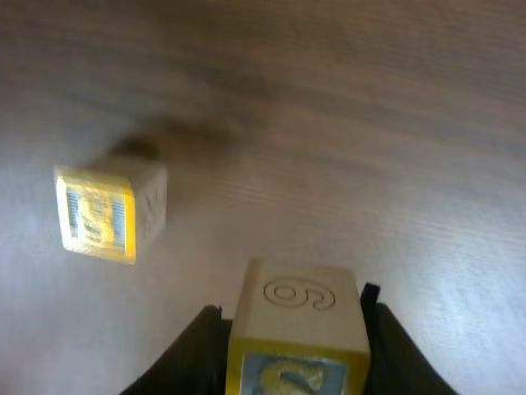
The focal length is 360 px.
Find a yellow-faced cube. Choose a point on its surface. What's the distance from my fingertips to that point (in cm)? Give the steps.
Where the fingertips would meet: at (272, 326), depth ≈ 9.5 cm
Yellow-faced cube: at (299, 340), depth ≈ 7.1 cm
Ahead = object depth − fingertip depth = 7.1 − 9.5 = -2.4 cm
Right of the fingertips ≈ 0.5 cm
Down from the fingertips ≈ -0.6 cm
Straight-line distance = √(ahead² + right² + down²) = √((-2.4)² + 0.5² + (-0.6)²) = 2.5 cm
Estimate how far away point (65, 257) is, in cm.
18.0
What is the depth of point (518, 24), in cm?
11.7
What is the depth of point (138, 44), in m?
0.134
